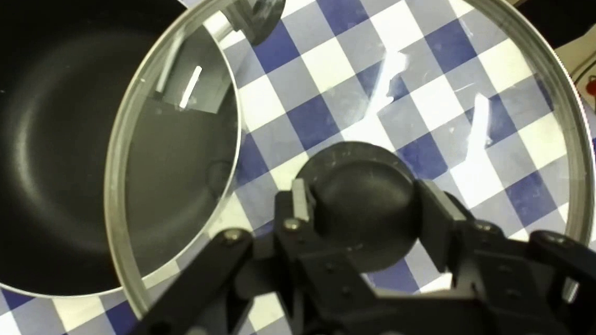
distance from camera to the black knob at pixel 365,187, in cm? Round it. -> around 16 centimetres
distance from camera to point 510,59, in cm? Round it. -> around 40 centimetres
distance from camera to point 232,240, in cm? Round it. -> around 11 centimetres
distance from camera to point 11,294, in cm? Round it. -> around 37 centimetres
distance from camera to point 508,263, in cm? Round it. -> around 10 centimetres
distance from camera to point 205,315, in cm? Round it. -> around 9 centimetres
